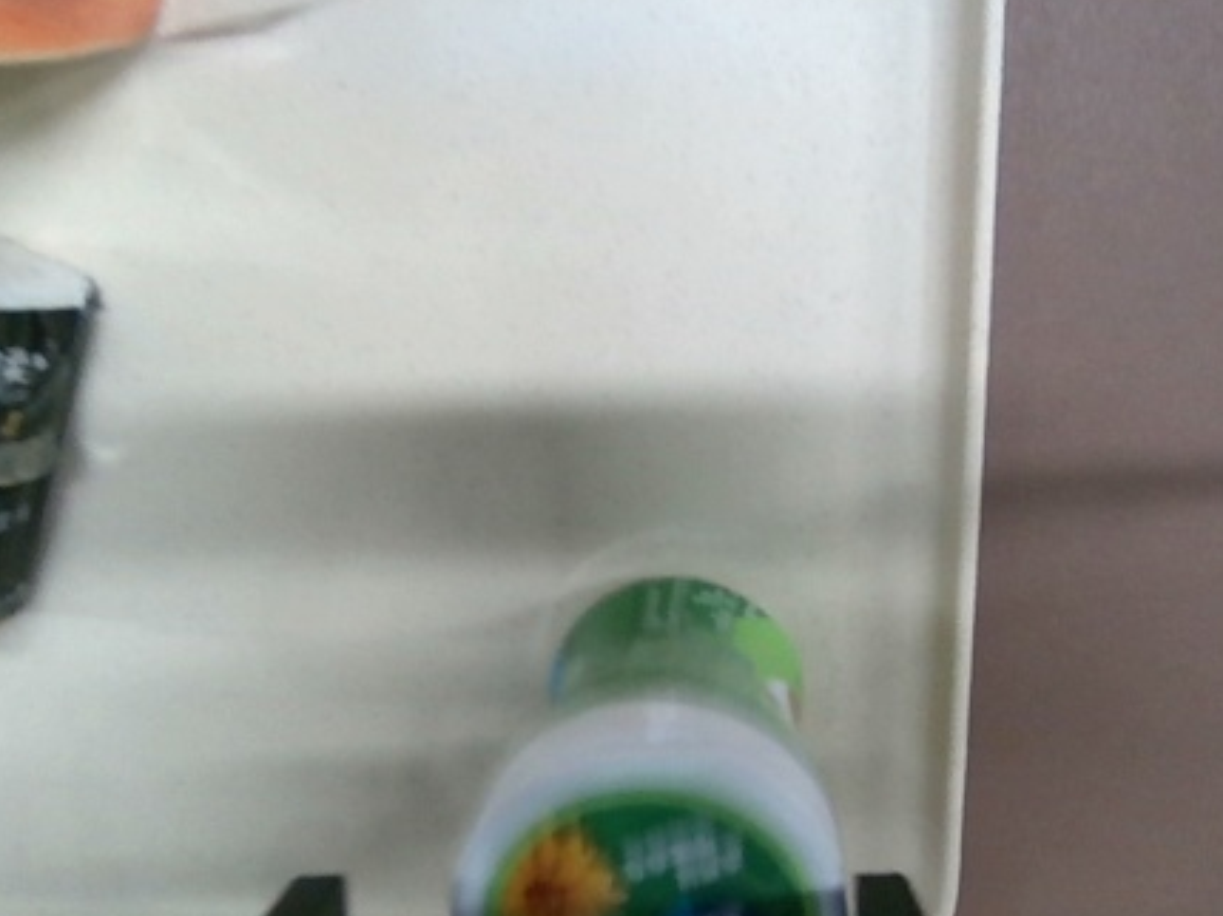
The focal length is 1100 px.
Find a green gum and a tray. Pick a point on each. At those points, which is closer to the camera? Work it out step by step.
Green gum: at (655, 897), depth: about 14.8 cm
Tray: at (467, 214), depth: about 20.5 cm
Depths: 14.8 < 20.5
Closer: green gum
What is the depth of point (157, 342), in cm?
21.3
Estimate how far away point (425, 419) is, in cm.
21.5
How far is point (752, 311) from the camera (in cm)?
20.7
